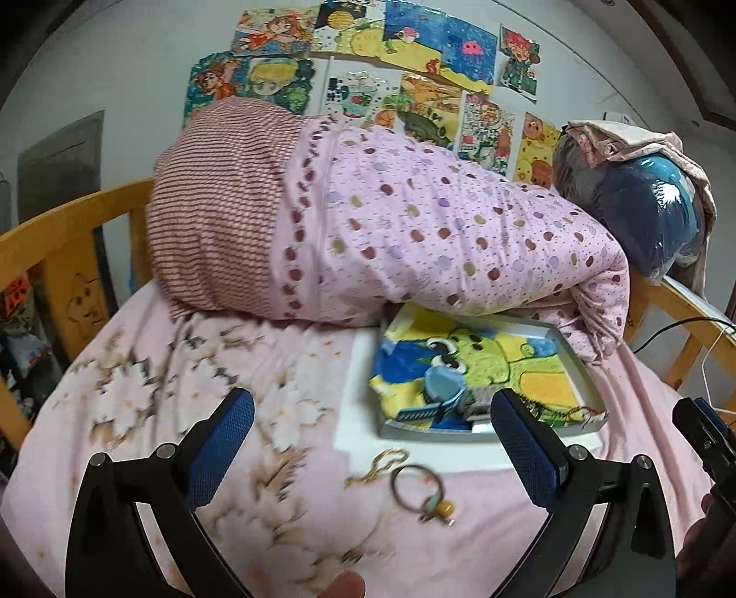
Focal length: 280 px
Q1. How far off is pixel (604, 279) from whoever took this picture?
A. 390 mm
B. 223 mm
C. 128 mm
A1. A

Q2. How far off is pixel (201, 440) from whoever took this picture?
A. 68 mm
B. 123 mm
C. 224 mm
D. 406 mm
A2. A

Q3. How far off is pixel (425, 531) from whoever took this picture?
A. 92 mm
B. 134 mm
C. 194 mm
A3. C

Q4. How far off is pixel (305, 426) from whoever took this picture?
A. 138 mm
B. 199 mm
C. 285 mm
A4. C

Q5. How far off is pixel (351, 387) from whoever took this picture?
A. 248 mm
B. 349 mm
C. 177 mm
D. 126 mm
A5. B

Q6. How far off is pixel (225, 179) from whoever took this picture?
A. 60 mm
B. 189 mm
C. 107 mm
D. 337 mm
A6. D

